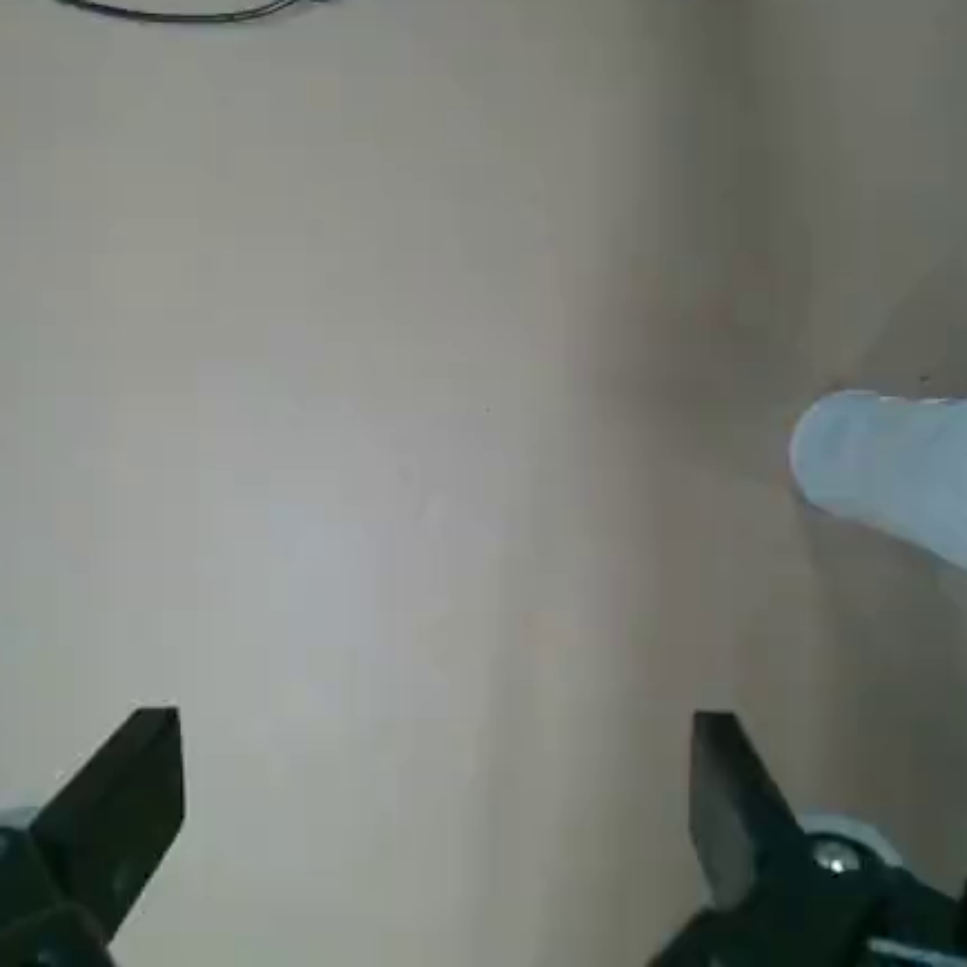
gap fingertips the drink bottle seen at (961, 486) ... 32.1 cm
